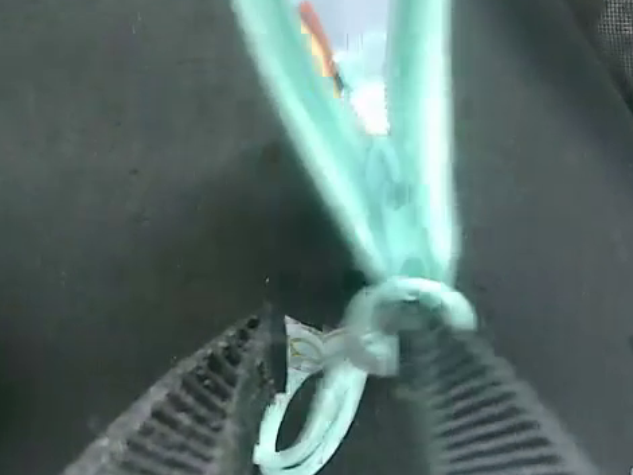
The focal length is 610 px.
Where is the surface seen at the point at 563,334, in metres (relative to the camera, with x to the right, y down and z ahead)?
(0.139, 0.054, 0.340)

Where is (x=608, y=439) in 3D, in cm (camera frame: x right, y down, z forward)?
(15.6, 10.8, 32.3)

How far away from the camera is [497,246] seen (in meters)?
0.345

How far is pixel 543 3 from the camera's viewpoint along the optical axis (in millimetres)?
481

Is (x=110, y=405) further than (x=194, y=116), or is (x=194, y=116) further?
(x=194, y=116)

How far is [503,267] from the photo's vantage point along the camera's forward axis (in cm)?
34.0

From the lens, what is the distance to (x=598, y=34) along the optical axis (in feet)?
2.026

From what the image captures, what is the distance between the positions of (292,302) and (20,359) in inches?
4.26

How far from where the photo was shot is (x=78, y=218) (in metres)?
0.246

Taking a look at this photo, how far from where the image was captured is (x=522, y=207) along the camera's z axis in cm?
36.8

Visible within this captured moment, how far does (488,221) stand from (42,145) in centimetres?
23.4

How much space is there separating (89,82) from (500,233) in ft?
0.754

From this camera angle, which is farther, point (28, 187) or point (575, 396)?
point (575, 396)

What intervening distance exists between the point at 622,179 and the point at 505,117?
0.106 m

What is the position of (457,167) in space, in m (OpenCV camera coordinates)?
(0.083, -0.041, 0.357)

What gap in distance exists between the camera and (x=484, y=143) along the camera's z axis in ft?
1.239

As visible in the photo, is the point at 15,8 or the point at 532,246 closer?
the point at 15,8

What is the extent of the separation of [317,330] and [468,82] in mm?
212

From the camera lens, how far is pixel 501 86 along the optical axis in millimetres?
410

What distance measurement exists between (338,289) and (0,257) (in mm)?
139

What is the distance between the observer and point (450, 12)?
1.368ft
